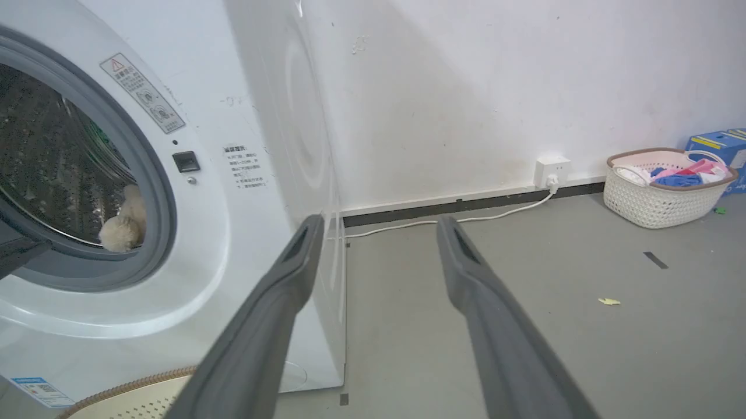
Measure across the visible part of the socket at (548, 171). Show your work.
Actual size ~ 11.4 cm
Opposite edges: (534, 173), (570, 170)
Size in pixels = sqrt((570 - 534)**2 + (173 - 170)**2) = 36 px
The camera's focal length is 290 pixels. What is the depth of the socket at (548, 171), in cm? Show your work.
Distance = focal length * actual size / size in pixels = 290 * 11.4 / 36 = 91.8 cm
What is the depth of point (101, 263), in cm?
42.4
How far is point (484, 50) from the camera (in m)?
0.754
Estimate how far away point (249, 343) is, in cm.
6.3
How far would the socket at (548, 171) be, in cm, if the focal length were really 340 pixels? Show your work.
Distance = focal length * actual size / size in pixels = 340 * 11.4 / 36 = 107.7 cm
